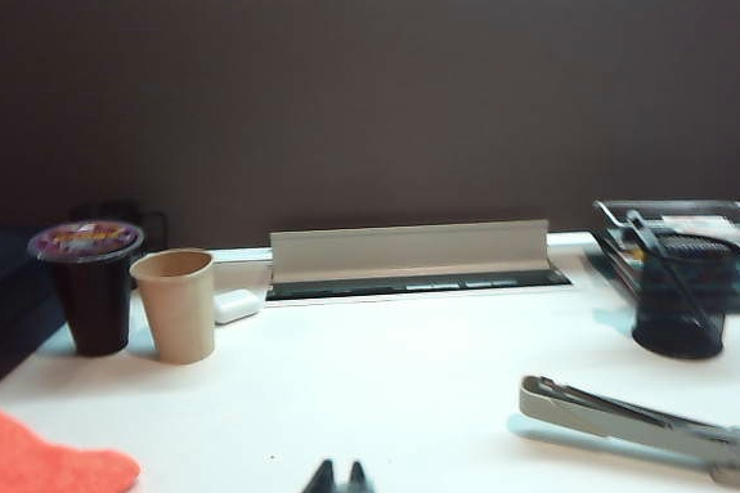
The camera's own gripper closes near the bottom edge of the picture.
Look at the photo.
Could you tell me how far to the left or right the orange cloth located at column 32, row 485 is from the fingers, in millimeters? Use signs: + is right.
-232
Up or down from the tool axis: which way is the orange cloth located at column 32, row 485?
down
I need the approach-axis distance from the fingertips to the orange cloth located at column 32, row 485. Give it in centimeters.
19.4
